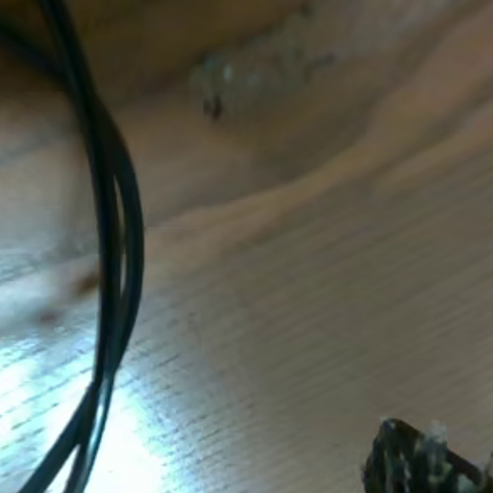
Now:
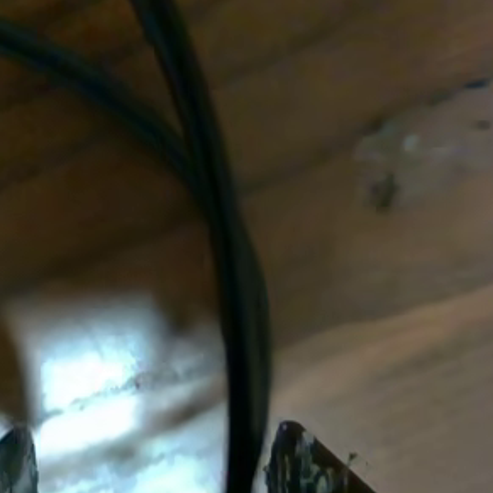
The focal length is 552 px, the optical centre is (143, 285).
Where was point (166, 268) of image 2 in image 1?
[64, 165]
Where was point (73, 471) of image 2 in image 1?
[9, 334]
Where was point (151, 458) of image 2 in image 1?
[70, 322]
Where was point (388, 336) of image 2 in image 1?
[232, 217]
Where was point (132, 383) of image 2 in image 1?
[45, 257]
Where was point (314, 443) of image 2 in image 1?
on the gripper
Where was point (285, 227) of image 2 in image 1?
[147, 134]
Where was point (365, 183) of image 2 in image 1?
[199, 102]
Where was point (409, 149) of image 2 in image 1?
[227, 78]
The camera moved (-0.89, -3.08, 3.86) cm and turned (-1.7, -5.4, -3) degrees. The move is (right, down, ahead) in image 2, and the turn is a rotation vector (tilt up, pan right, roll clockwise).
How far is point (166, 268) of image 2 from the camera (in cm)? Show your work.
Match in image 1: (64, 165)
Lens distortion: small
Without the rotation = (64, 165) rotated by (1.7, 5.4, 3) degrees = (123, 146)
Parallax in y = 146 − 268 = -122 px
Pixels from centre = 146 − 285 = -139 px
Depth = (focal length × move down − pixels from centre × move ahead) / parallax = (552 × (-3.08) − (-139) × 3.86) / (-122) = (-1700.16 − (-536.54)) / (-122) = -1163.62 / (-122) = 9.5 cm
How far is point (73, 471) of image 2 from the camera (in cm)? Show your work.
Match in image 1: (9, 334)
Lens distortion: small
Without the rotation = (9, 334) rotated by (1.7, 5.4, 3) degrees = (61, 311)
Parallax in y = 311 − 471 = -160 px
Pixels from centre = 311 − 285 = 26 px
Depth = (focal length × move down − pixels from centre × move ahead) / parallax = (552 × (-3.08) − 26 × 3.86) / (-160) = (-1700.16 − 100.36) / (-160) = -1800.52 / (-160) = 11.3 cm
